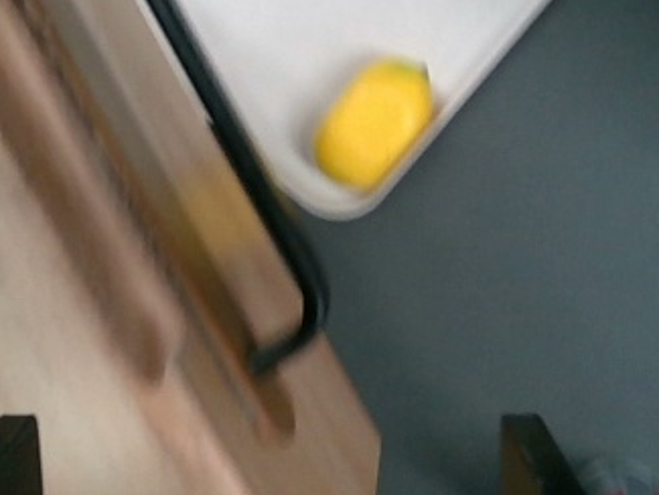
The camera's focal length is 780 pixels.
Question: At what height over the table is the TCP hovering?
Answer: ~330 mm

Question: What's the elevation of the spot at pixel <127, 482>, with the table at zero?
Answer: ~209 mm

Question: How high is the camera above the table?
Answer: ~474 mm

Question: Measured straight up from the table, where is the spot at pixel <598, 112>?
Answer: ~0 mm

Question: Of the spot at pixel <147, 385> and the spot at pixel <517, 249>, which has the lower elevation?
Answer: the spot at pixel <517, 249>

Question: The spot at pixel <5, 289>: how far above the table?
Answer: ~205 mm

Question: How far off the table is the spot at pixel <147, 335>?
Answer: ~314 mm

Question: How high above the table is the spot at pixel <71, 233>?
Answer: ~316 mm

